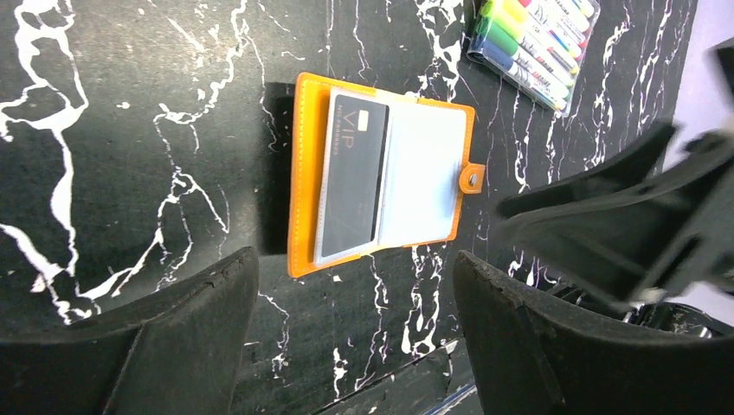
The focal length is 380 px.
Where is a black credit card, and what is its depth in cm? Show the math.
Location: (360, 116)
Edges: (345, 250), (360, 98)
Size in pixels = sqrt((360 - 345)^2 + (250 - 98)^2) = 153 px
True size: about 8.5 cm
Depth = focal length * true size / size in pixels = 380 * 8.5 / 153 = 21.1 cm
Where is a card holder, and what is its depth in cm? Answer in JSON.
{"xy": [429, 176], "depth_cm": 26.0}
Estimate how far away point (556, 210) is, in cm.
21.3
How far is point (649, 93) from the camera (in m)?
0.482
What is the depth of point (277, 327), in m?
0.228
